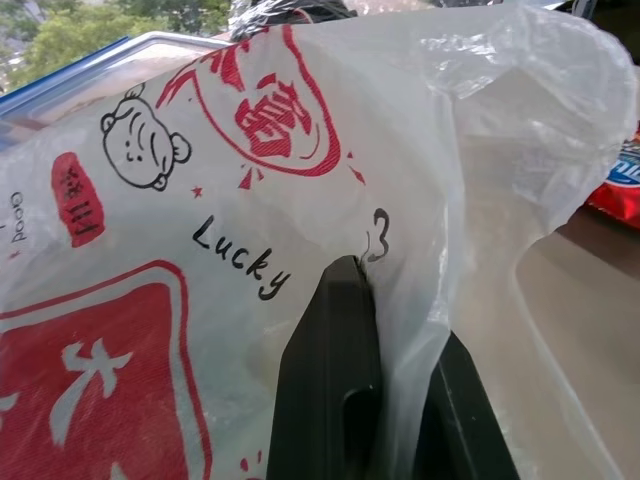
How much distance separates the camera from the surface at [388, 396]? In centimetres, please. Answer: 6.2 centimetres
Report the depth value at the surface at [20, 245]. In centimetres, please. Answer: 14.8 centimetres
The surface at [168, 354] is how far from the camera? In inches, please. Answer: 4.7 inches
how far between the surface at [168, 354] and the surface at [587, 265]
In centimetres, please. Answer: 22.9 centimetres
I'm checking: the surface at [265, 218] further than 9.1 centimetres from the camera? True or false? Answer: True
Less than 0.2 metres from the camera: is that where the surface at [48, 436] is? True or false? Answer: True
